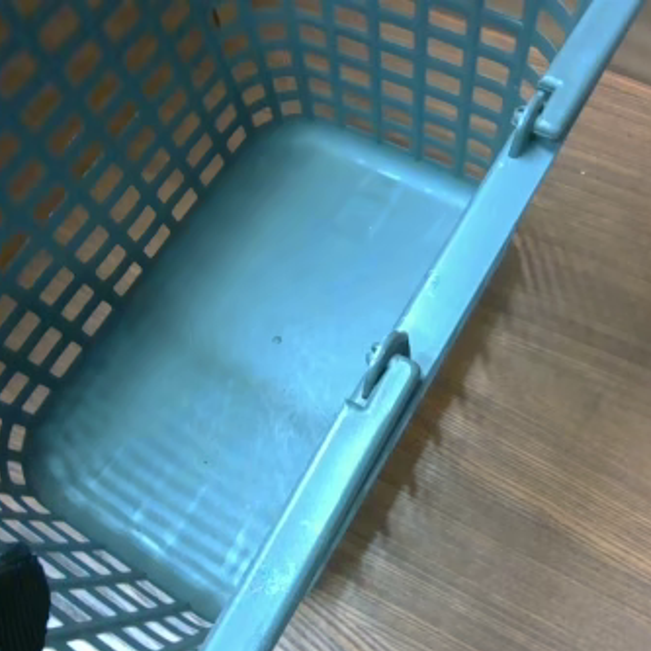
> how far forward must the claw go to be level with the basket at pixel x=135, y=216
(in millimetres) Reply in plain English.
Depth-wise, along the approach, the basket at pixel x=135, y=216 lies in front of the fingers by 370 mm.
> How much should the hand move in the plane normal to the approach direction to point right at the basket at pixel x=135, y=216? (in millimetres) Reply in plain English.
The alignment correction needed for the basket at pixel x=135, y=216 in the gripper's frame is 170 mm to the left and 37 mm down.
